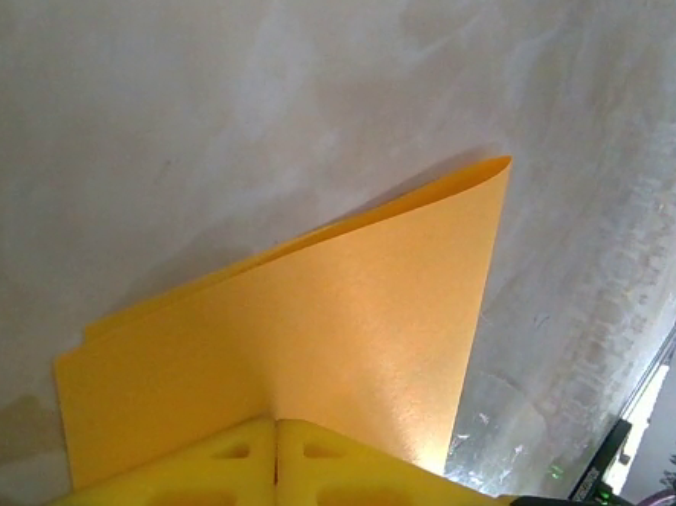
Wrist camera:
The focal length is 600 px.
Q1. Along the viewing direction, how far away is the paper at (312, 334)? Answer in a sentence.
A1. The range from the camera to the paper at (312, 334) is 92 millimeters.

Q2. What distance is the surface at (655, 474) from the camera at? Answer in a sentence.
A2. Looking through the camera, the surface at (655, 474) is about 739 millimeters away.

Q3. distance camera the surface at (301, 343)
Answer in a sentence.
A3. The range from the camera to the surface at (301, 343) is 90 millimeters.

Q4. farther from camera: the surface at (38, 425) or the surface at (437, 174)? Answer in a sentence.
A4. Seen from the camera, of the surface at (38, 425) and the surface at (437, 174) the further one is the surface at (437, 174).

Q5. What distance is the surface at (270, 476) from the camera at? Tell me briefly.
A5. The camera depth at the surface at (270, 476) is 73 millimeters.

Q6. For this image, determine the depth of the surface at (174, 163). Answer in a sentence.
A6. The z-distance from the camera to the surface at (174, 163) is 62 millimeters.

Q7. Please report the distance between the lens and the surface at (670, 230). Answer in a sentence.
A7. From the look of it, the surface at (670, 230) is 373 millimeters from the camera.

